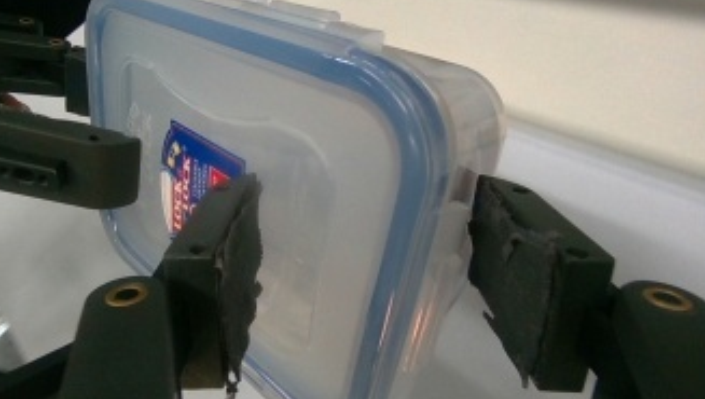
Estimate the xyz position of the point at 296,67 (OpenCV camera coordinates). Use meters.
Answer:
(-0.011, -0.025, 0.088)

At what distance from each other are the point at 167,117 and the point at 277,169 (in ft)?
0.17

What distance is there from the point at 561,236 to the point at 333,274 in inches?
1.65

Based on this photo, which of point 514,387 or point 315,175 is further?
point 514,387

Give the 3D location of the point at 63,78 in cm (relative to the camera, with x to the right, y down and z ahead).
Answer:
(-10.9, -4.5, 16.7)

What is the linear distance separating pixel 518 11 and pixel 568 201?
11.2 cm

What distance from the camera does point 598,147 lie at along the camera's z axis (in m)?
0.20

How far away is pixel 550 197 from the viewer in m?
0.21

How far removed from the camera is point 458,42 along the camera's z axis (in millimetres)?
255

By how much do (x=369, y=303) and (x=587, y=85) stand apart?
177 millimetres

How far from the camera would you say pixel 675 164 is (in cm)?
18.9

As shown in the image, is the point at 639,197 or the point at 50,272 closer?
the point at 639,197

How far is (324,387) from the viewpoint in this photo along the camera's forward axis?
106 millimetres

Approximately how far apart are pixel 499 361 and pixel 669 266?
70 millimetres

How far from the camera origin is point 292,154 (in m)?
0.09

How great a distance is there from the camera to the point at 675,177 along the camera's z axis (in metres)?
0.19

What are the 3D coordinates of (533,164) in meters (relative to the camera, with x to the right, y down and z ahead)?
(0.081, -0.016, 0.217)

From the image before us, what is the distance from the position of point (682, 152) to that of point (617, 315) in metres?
0.15

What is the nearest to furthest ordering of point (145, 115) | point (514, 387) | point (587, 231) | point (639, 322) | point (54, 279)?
point (639, 322), point (145, 115), point (514, 387), point (587, 231), point (54, 279)

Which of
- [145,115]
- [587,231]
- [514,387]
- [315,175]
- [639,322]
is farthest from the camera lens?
[587,231]

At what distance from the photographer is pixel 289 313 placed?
0.11 meters

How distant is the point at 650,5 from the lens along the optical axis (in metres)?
0.23
